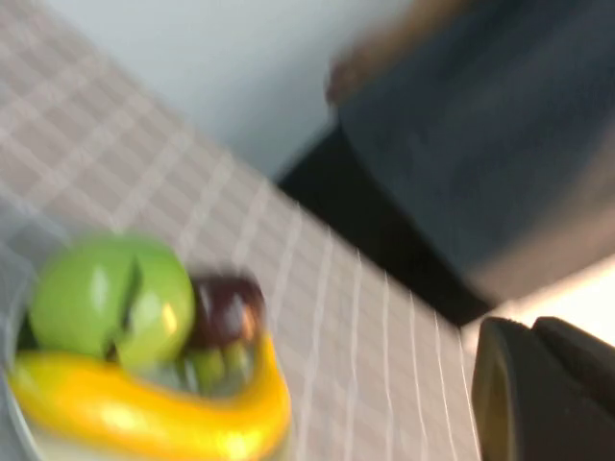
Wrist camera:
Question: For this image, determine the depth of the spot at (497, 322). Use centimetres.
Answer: Approx. 10.8 centimetres.

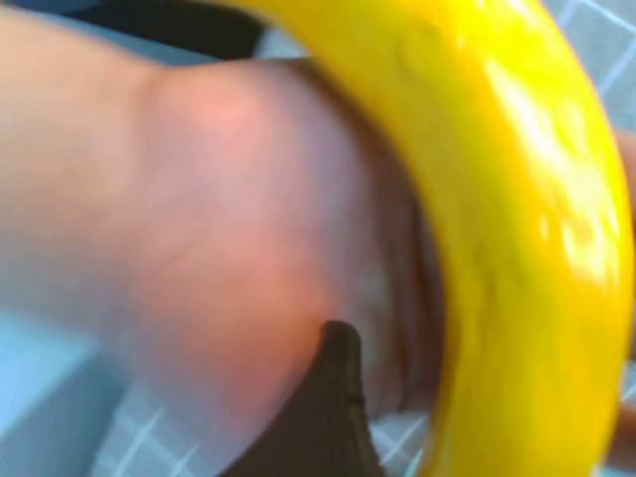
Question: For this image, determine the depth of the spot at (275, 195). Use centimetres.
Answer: Approx. 11.1 centimetres.

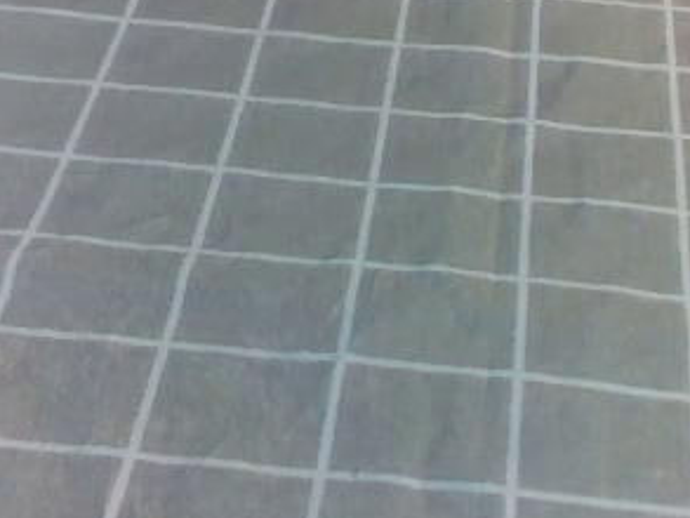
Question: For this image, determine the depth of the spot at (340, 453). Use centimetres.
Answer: Approx. 44.0 centimetres.

